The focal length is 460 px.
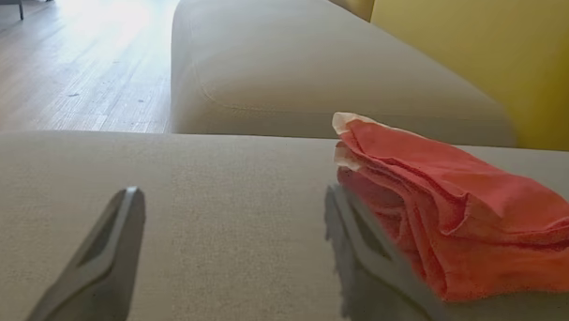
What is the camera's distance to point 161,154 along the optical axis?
1.455 feet

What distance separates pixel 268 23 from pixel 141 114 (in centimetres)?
57.0

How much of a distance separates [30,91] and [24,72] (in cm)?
20.4

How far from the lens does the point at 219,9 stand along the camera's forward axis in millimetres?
1204

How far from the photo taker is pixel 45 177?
38.0 centimetres

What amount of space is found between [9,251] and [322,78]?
591 millimetres

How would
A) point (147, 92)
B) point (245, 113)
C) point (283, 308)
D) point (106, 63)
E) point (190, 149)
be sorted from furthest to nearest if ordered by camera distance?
point (106, 63) → point (147, 92) → point (245, 113) → point (190, 149) → point (283, 308)

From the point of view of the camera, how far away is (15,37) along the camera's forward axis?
1.998 meters

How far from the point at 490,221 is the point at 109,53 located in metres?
1.943

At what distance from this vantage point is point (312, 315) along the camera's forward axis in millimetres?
278

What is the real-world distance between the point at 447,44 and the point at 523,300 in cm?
94.7

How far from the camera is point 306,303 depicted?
0.286m

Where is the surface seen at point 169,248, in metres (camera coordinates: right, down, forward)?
(-0.080, 0.061, 0.312)

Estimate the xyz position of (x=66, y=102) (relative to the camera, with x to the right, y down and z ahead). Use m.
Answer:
(-0.713, -0.190, 1.429)

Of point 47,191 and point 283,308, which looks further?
point 47,191

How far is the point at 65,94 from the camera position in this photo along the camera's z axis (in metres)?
1.498

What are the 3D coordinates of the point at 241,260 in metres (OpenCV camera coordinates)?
(-0.030, 0.068, 0.311)

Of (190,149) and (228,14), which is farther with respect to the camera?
(228,14)

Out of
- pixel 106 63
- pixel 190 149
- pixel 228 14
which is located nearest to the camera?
pixel 190 149

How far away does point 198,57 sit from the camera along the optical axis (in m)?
0.872

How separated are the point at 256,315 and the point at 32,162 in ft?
0.891

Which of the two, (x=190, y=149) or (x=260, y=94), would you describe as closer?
(x=190, y=149)

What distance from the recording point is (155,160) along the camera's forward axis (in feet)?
1.409
